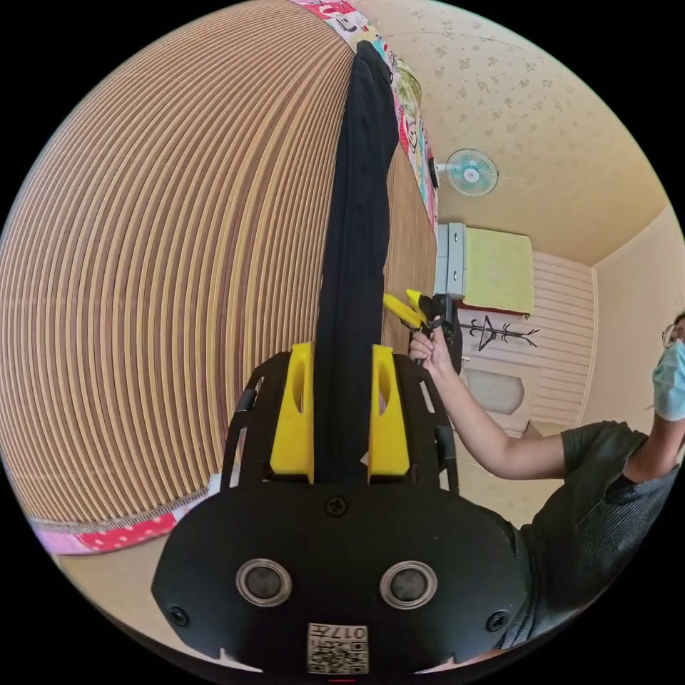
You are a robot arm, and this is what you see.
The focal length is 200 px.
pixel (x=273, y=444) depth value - 6.7 cm
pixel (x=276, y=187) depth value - 14.3 cm
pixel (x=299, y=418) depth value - 7.7 cm
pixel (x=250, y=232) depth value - 13.7 cm
